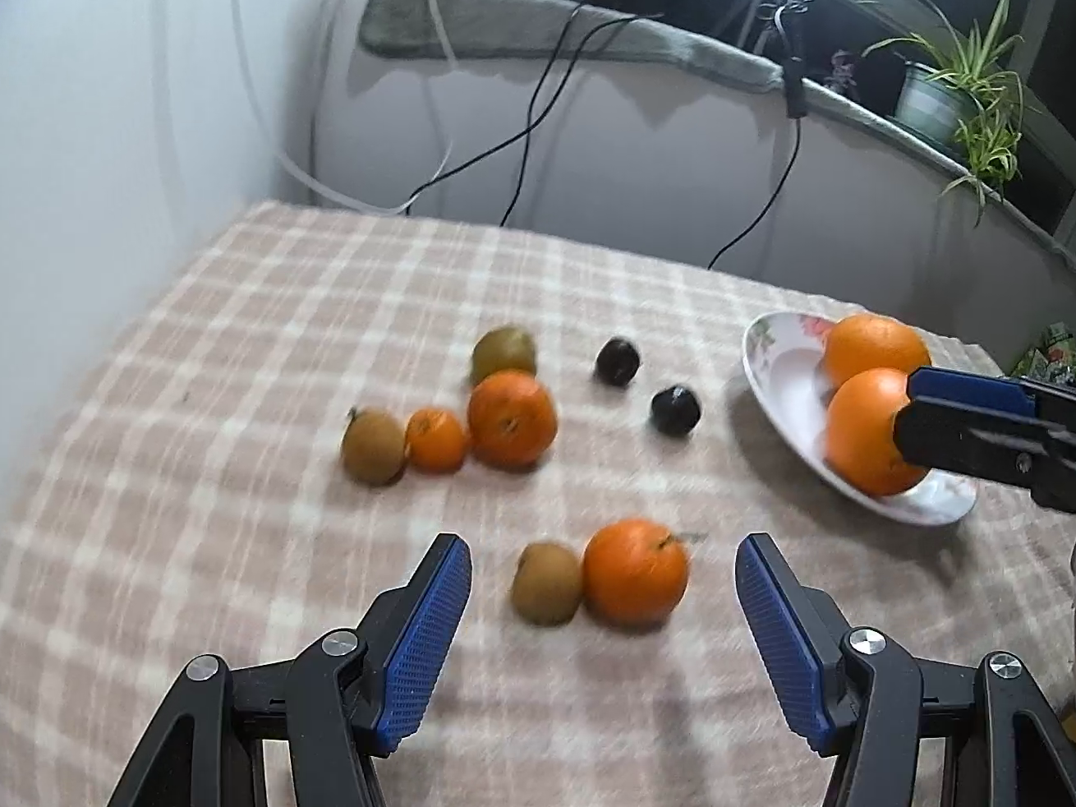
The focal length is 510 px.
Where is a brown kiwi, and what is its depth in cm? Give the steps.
Location: (546, 583)
Endpoints: (514, 575), (582, 594)
Size in the image = √((582 − 514)² + (594 − 575)²) = 71 px
True size ≈ 2.4 cm
Distance = focal length × true size / size in the image = 510 × 2.4 / 71 = 17.2 cm
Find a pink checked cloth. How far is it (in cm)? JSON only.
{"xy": [284, 357], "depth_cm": 22.1}
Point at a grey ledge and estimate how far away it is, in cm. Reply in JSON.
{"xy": [549, 30], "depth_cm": 38.1}
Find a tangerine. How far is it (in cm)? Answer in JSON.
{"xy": [637, 569], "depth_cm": 15.8}
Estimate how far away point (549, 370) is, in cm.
26.9
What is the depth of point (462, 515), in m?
0.188
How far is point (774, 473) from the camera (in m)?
0.254
